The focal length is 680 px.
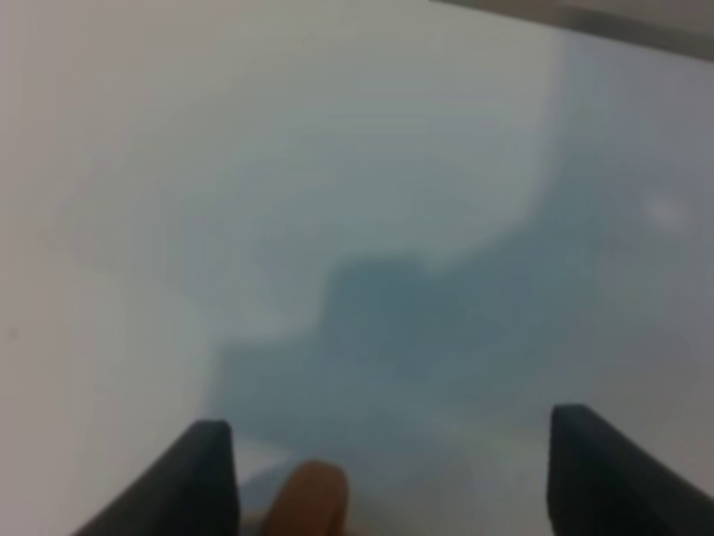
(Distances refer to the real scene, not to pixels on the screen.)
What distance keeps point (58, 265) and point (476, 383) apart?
11.3 cm

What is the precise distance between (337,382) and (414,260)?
37mm

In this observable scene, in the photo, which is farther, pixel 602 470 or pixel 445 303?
pixel 445 303

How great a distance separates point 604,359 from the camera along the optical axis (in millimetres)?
167

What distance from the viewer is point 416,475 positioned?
164 millimetres

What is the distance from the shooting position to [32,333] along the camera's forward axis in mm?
178

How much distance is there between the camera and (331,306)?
17.4cm

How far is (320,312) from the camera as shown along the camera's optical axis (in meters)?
0.17

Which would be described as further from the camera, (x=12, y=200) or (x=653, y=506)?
(x=12, y=200)

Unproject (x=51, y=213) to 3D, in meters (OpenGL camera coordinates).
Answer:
(-0.083, 0.015, -0.184)

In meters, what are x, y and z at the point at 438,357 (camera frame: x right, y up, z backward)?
(0.020, -0.022, -0.169)

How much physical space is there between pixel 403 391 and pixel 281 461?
0.112 ft

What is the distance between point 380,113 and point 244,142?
0.04 meters

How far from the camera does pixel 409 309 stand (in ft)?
0.57

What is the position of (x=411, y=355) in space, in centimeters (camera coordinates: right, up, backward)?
(1.3, -2.2, -17.0)

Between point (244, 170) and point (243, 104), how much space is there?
0.02 meters

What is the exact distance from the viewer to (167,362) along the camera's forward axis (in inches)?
6.84

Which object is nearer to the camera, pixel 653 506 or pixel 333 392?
pixel 653 506

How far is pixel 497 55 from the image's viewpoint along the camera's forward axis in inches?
7.33

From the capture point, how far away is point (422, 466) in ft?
0.54

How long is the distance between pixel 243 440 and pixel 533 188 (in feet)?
0.32
